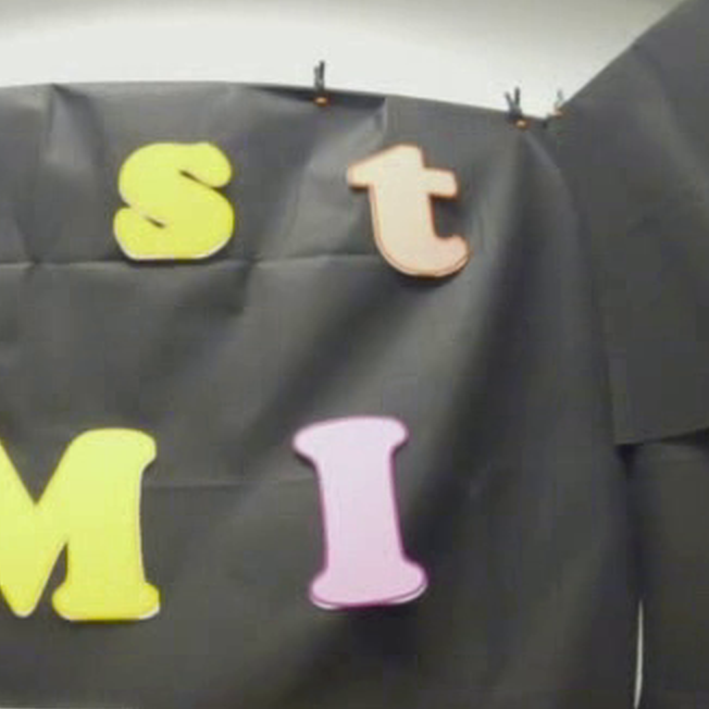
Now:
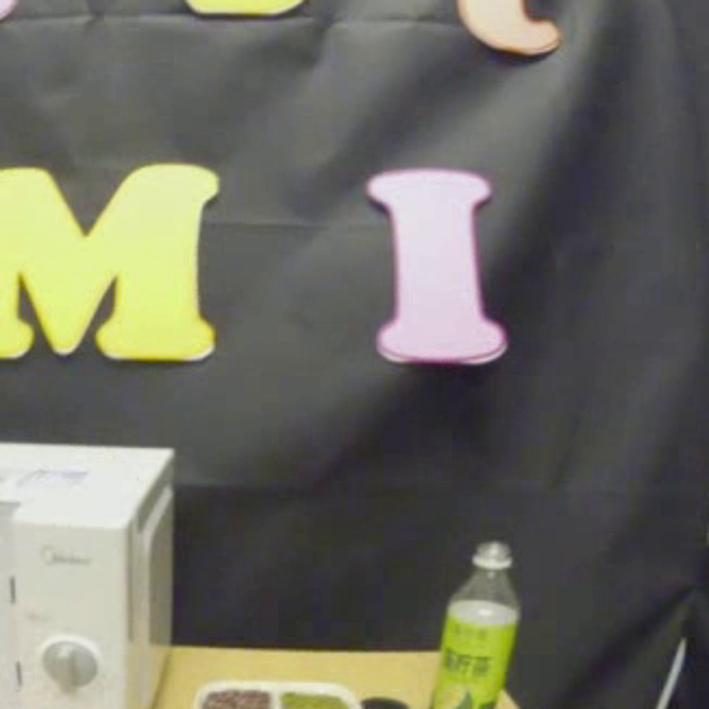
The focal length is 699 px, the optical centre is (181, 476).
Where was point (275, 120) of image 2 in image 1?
[205, 376]
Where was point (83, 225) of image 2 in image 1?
[33, 491]
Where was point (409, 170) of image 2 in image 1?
[332, 420]
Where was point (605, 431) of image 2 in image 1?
[527, 638]
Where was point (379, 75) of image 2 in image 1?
[300, 318]
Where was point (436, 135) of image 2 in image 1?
[355, 375]
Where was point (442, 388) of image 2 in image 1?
[373, 623]
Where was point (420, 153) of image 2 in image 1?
[341, 396]
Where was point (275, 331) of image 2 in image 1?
[215, 588]
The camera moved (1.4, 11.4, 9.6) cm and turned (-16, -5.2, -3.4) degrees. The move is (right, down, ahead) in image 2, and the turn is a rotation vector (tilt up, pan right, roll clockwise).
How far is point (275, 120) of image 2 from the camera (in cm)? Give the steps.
Same point in image 1: (205, 376)
Lens distortion: too large to triangulate
Estimated depth ~ 84.4 cm
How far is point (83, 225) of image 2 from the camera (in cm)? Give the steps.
Same point in image 1: (33, 491)
Lens distortion: too large to triangulate
Estimated depth ~ 88.9 cm
